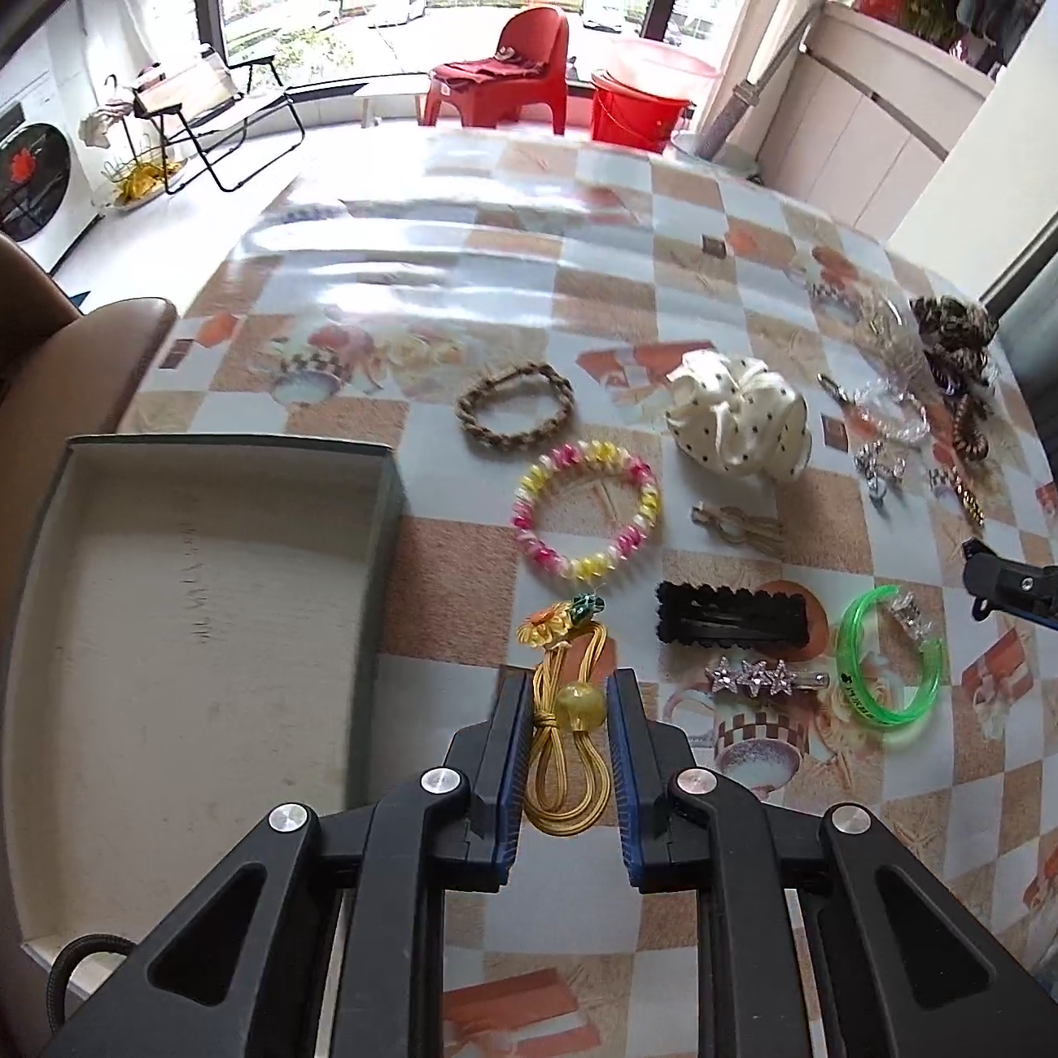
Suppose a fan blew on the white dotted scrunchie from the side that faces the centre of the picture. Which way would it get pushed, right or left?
right
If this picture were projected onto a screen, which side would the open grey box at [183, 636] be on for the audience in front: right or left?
left
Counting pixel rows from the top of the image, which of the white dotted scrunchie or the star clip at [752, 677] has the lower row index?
the white dotted scrunchie
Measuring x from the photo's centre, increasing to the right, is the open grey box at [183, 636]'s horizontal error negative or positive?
negative
